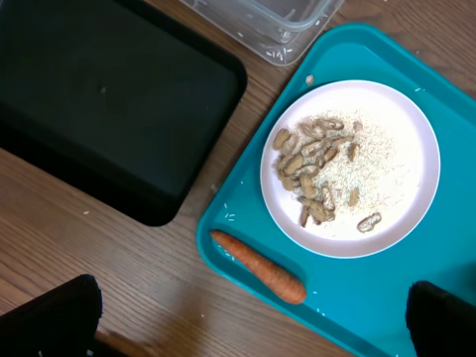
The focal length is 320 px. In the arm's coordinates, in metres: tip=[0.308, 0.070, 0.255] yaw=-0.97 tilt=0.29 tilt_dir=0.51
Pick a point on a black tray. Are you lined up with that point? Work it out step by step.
Black tray: at (105, 90)
Going straight down, the gripper lands at: (247, 171)
Offset right in the picture ≈ -0.150 m
Offset up in the picture ≈ 0.084 m
Picture right, in the arm's axes = (cos(yaw), sin(yaw)) = (cos(-0.97), sin(-0.97)) = (0.565, -0.825)
Picture up, in the arm's axes = (-sin(yaw), cos(yaw)) = (0.825, 0.565)
Move = offset right * picture right + offset up * picture up = -0.150 * (0.565, -0.825) + 0.084 * (0.825, 0.565) = (-0.015, 0.171) m
Goal = tip + move = (0.308, 0.070) + (-0.015, 0.171) = (0.293, 0.241) m
Distance to move = sqrt((-0.015)^2 + 0.171^2) = 0.172 m
Lined up (within 0.02 m)? 0.172 >= 0.02, so no
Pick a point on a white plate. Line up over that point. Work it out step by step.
White plate: at (347, 93)
Going straight down, the gripper lands at: (247, 171)
Offset right in the picture ≈ 0.102 m
Offset up in the picture ≈ 0.083 m
Picture right, in the arm's axes = (cos(yaw), sin(yaw)) = (cos(-0.97), sin(-0.97)) = (0.565, -0.825)
Picture up, in the arm's axes = (-sin(yaw), cos(yaw)) = (0.825, 0.565)
Move = offset right * picture right + offset up * picture up = 0.102 * (0.565, -0.825) + 0.083 * (0.825, 0.565) = (0.126, -0.037) m
Goal = tip + move = (0.308, 0.070) + (0.126, -0.037) = (0.434, 0.033) m
Distance to move = sqrt(0.126^2 + (-0.037)^2) = 0.131 m
Lined up before moving (within 0.02 m)? 0.131 >= 0.02, so no
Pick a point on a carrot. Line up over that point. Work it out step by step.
Carrot: at (279, 281)
Going straight down, the gripper lands at: (247, 171)
Offset right in the picture ≈ 0.035 m
Offset up in the picture ≈ -0.116 m
Picture right, in the arm's axes = (cos(yaw), sin(yaw)) = (cos(-0.97), sin(-0.97)) = (0.565, -0.825)
Picture up, in the arm's axes = (-sin(yaw), cos(yaw)) = (0.825, 0.565)
Move = offset right * picture right + offset up * picture up = 0.035 * (0.565, -0.825) + (-0.116) * (0.825, 0.565) = (-0.076, -0.094) m
Goal = tip + move = (0.308, 0.070) + (-0.076, -0.094) = (0.232, -0.024) m
Distance to move = sqrt((-0.076)^2 + (-0.094)^2) = 0.121 m
Lined up before moving (within 0.02 m)? 0.121 >= 0.02, so no
